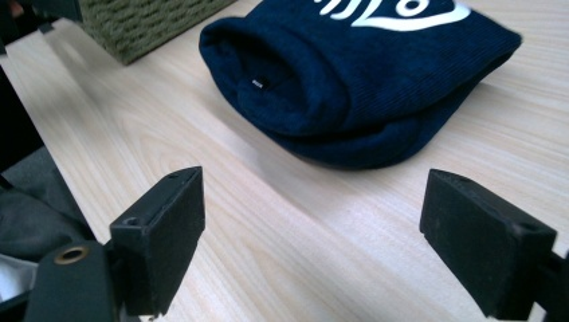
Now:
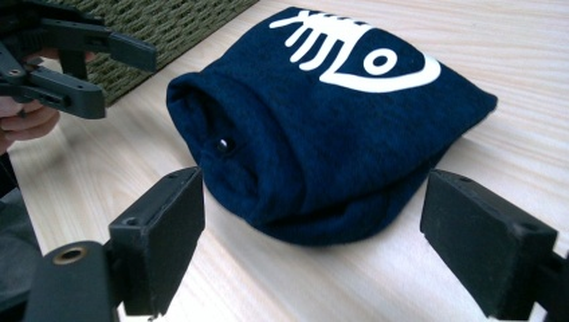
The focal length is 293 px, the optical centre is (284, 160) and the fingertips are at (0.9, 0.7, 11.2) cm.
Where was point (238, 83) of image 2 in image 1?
[275, 25]
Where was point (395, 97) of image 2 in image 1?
[428, 32]
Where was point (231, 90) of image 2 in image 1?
[271, 26]
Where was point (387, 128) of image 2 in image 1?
[422, 57]
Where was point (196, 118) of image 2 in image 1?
[230, 60]
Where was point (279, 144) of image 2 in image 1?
[324, 64]
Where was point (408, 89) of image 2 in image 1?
[440, 25]
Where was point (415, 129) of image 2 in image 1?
[449, 56]
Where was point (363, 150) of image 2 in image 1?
[400, 76]
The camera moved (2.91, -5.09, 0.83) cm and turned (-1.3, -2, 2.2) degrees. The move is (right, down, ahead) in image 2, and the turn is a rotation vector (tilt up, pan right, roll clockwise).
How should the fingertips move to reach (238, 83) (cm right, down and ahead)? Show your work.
Same point in image 1: (275, 25)
Lens distortion: small
Corrected for the turn = (275, 25) rotated by (1.3, 2, -2.2) degrees = (280, 17)
Disparity in y = 17 - 83 = -66 px
Pixels from centre = 17 - 160 = -143 px
Depth = (focal length * move down - pixels from centre * move ahead) / disparity = (293 * (-5.09) - (-143) * 0.83) / (-66) = (-1491.37 - (-118.69)) / (-66) = -1372.68 / (-66) = 20.8 cm
Right of the camera = (x - centre x) * depth / focal length = (238 - 284) * 20.8 / 293 = -3.3 cm
Down from the camera = (y - centre y) * depth / focal length = (83 - 160) * 20.8 / 293 = -5.5 cm
From the fingertips = (right, down, depth) - fingertips = (-3.3, -5.5, 20.8) - (0.9, 0.7, 11.2) = (-4.2, -6.2, 9.6) cm
Would the fingertips close on that exact spot? no
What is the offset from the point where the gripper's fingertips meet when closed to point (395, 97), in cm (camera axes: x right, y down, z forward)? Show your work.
Same point in image 1: (428, 32)
Lens distortion: small
Corrected for the turn = (428, 32) rotated by (1.3, 2, -2.2) degrees = (437, 16)
Disparity in y = 16 - 97 = -81 px
Pixels from centre = 16 - 160 = -144 px
Depth = (focal length * move down - pixels from centre * move ahead) / disparity = (293 * (-5.09) - (-144) * 0.83) / (-81) = (-1491.37 - (-119.52)) / (-81) = -1371.85 / (-81) = 16.9 cm
Right of the camera = (x - centre x) * depth / focal length = (395 - 284) * 16.9 / 293 = 6.4 cm
Down from the camera = (y - centre y) * depth / focal length = (97 - 160) * 16.9 / 293 = -3.6 cm
From the fingertips = (right, down, depth) - fingertips = (6.4, -3.6, 16.9) - (0.9, 0.7, 11.2) = (5.5, -4.3, 5.7) cm
Would the fingertips close on that exact spot? no
